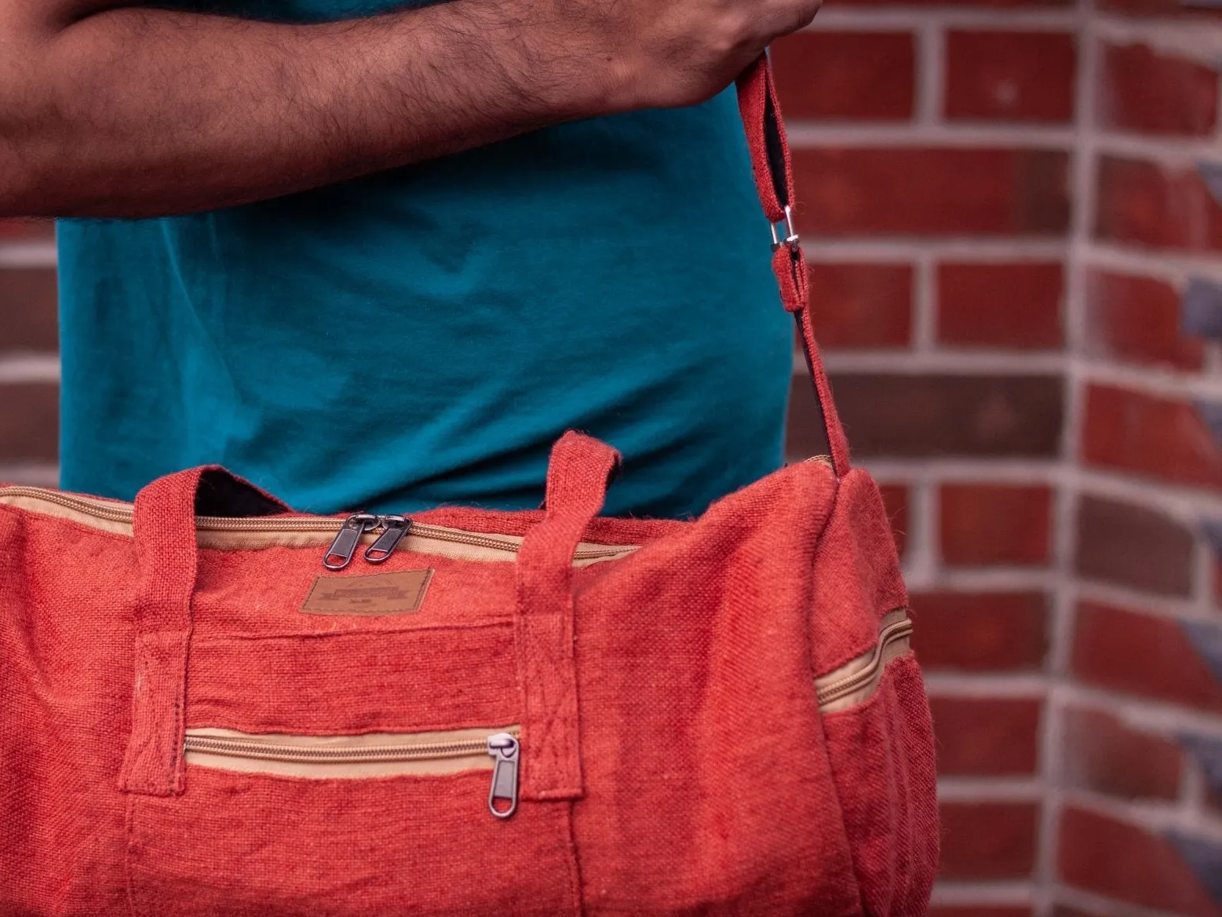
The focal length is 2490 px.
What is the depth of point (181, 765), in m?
1.081
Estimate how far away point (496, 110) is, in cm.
109.9
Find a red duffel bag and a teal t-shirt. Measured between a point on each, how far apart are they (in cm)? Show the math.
Red duffel bag: pixel (401, 728), depth ≈ 107.0 cm
Teal t-shirt: pixel (443, 330), depth ≈ 113.5 cm
Gap in the image plane ≈ 17.7 cm
Depth gap = 113.5 − 107.0 = 6.5 cm
Total distance = √(gap in the image plane² + depth gap²) = √(17.7² + 6.5²) = 18.9 cm
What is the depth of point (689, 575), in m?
1.062
